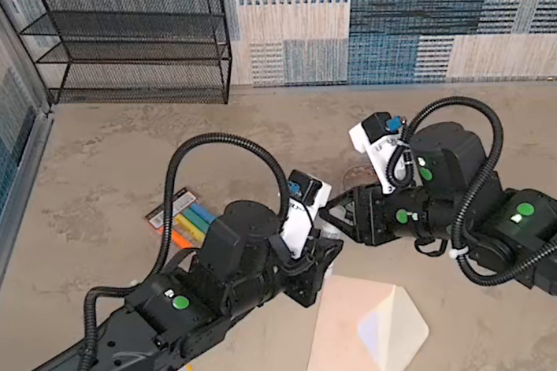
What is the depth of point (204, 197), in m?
1.062
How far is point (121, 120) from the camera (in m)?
1.186
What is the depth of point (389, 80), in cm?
125.9
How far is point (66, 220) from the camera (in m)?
1.041
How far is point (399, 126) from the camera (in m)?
0.677
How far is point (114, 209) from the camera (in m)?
1.053
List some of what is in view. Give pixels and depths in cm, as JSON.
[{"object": "white letter paper", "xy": [374, 328], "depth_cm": 91.5}, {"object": "pink envelope", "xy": [367, 332], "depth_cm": 91.0}]
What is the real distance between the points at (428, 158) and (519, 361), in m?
0.463
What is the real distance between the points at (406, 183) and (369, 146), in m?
0.060
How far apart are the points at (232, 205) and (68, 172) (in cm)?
64.5
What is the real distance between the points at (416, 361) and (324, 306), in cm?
16.0
